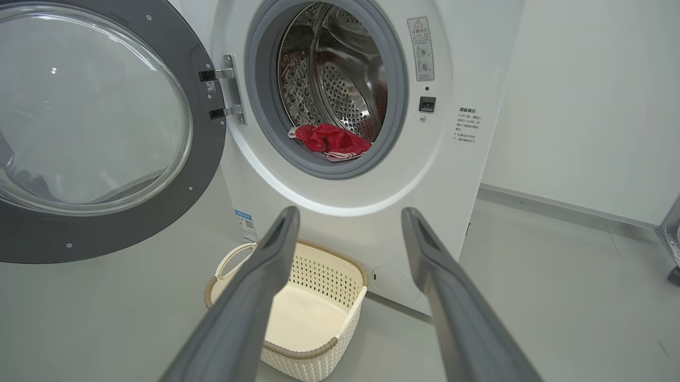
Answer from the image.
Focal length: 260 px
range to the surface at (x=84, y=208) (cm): 38.0
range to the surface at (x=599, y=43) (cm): 61.6
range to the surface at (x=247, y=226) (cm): 72.7
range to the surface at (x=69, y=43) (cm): 32.1
